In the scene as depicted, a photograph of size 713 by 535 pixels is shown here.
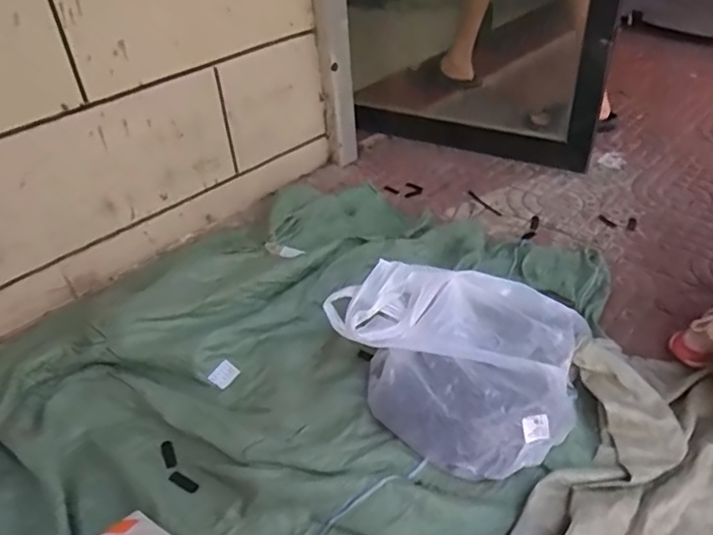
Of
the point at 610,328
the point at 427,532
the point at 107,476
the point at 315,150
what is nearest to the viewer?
the point at 427,532

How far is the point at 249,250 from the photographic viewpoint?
134.7 centimetres

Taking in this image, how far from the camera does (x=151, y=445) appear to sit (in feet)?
3.230

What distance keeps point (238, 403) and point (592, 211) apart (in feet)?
3.321

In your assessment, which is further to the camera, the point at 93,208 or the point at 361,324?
the point at 93,208

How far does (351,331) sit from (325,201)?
528 millimetres

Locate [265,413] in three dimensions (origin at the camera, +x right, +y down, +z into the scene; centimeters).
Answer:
(-16.0, 25.8, 104.1)

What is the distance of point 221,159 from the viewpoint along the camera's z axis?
4.864 feet

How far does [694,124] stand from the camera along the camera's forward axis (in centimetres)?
184.7

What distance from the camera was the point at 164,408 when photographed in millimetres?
1012

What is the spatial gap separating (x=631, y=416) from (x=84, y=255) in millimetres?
1093

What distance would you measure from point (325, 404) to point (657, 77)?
5.744ft

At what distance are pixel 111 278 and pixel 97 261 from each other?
0.054 metres

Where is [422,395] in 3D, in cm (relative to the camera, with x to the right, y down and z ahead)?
(10.8, 21.2, 97.2)

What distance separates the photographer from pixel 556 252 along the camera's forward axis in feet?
4.364

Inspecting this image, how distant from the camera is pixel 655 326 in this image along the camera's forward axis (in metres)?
1.202

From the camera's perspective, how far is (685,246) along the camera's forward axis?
55.00 inches

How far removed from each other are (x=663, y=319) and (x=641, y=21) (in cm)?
173.8

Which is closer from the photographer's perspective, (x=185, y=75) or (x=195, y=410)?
(x=195, y=410)

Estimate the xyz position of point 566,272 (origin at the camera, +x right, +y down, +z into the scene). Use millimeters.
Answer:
(459, 10, 1287)

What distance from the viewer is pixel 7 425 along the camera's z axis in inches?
37.45

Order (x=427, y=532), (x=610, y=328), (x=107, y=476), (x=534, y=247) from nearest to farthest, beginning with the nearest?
(x=427, y=532) → (x=107, y=476) → (x=610, y=328) → (x=534, y=247)

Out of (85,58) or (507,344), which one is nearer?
(507,344)
